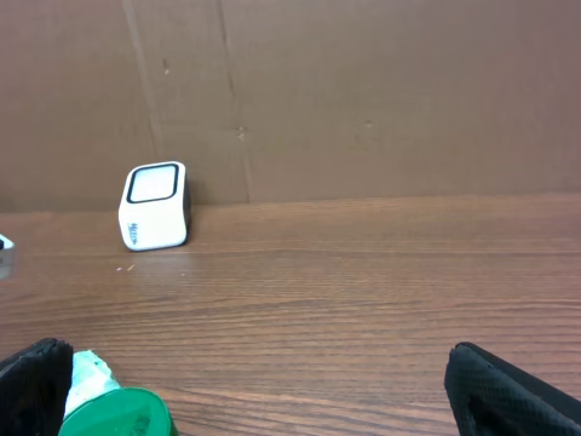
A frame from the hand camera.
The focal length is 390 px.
measured depth of the spot at pixel column 373, row 62: 0.538 m
depth reading for the spot at pixel column 119, row 28: 0.566 m
est. distance the spot at pixel column 119, row 28 to the spot at pixel column 229, row 405: 0.546 m
